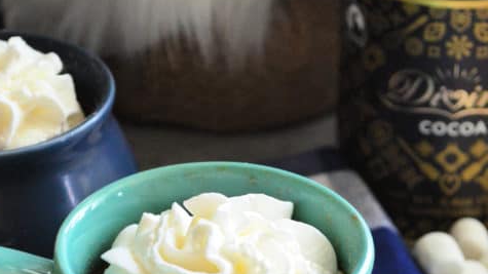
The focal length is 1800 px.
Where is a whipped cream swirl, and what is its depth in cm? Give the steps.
Pixel: (219, 262)
Opposite edges: (106, 270), (334, 256)
Apparent size = √((334 - 106)² + (270 - 256)²) = 228 px
Physical size ≈ 6.0 cm
Distance from the camera = focal length · physical size / apparent size = 1800 · 6.0 / 228 = 47.4 cm
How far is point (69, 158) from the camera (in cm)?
53.6
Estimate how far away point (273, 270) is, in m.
0.47
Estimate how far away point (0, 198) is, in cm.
52.7
